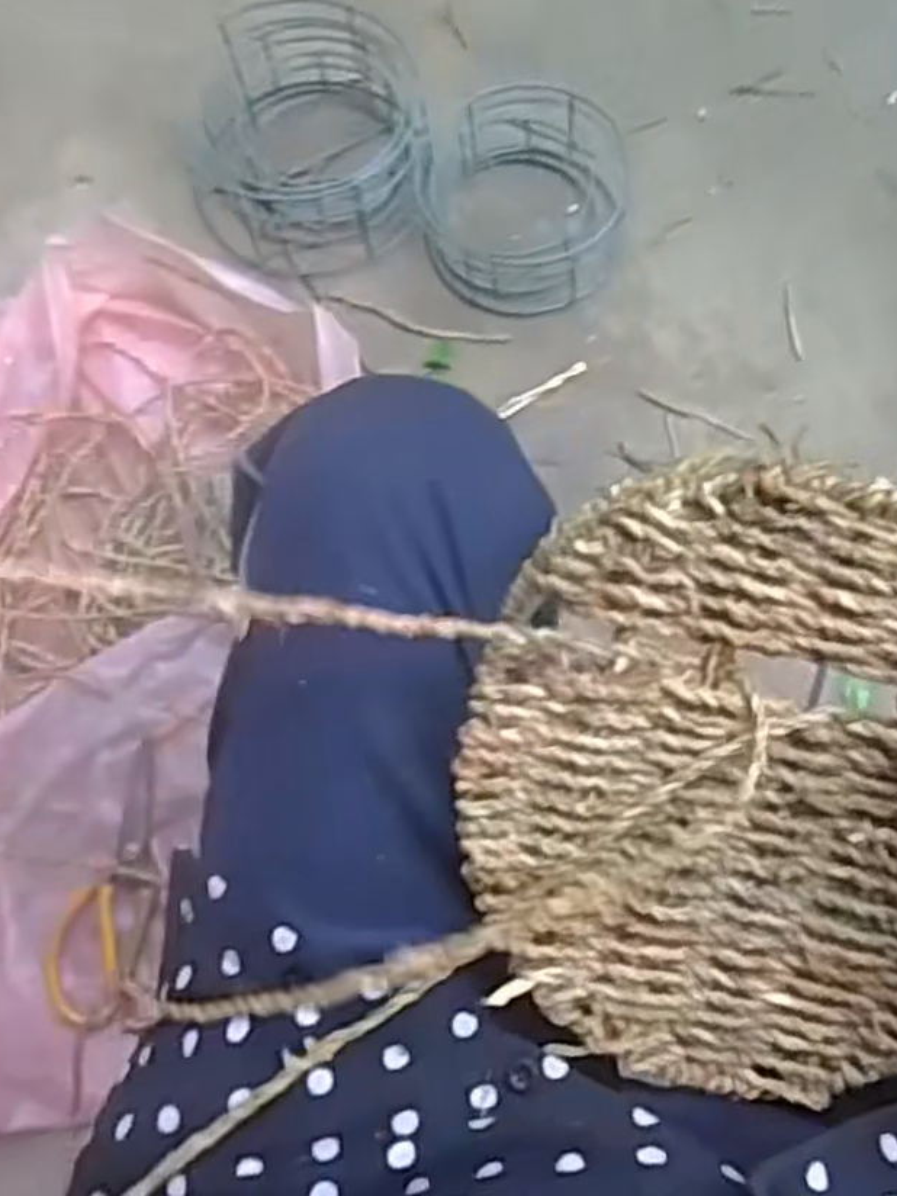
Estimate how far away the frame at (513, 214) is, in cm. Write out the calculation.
Opposite edges: (524, 83), (524, 318)
True size ≈ 20.9 cm
Size in pixels = 318 − 83 = 235 px
Focal length ≈ 1080 px
Depth = focal length × true size / size in pixels = 1080 × 20.9 / 235 = 96.1 cm
